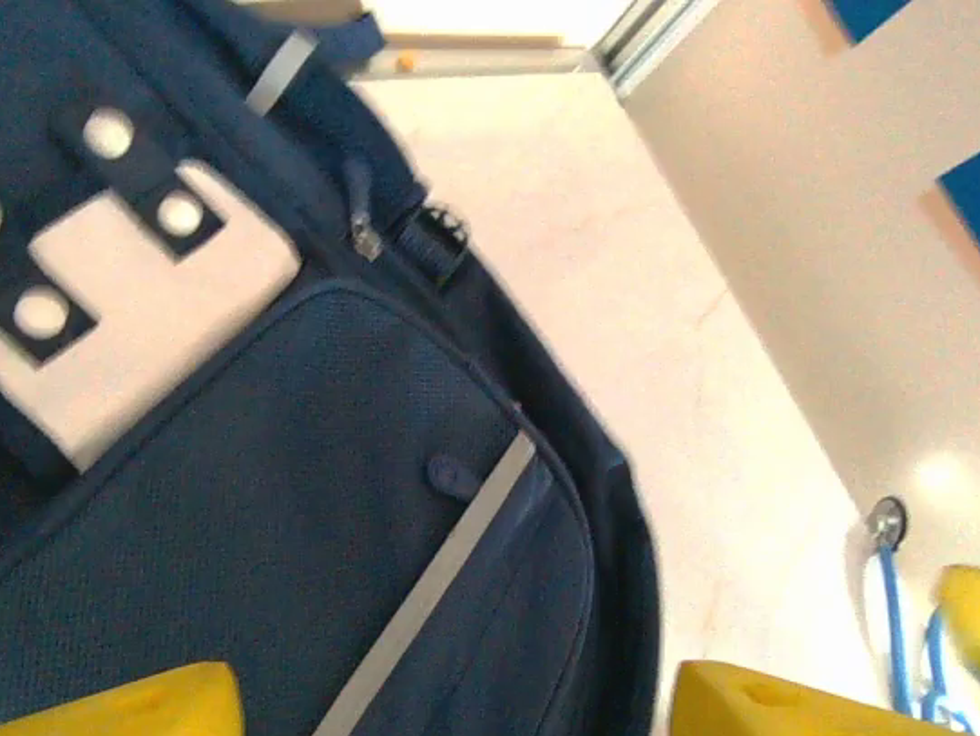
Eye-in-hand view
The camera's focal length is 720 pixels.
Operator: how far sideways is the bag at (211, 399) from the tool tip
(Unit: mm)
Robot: 82mm to the left.
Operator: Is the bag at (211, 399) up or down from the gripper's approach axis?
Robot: Down.
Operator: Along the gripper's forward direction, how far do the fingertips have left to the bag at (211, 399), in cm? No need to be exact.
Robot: 15cm.
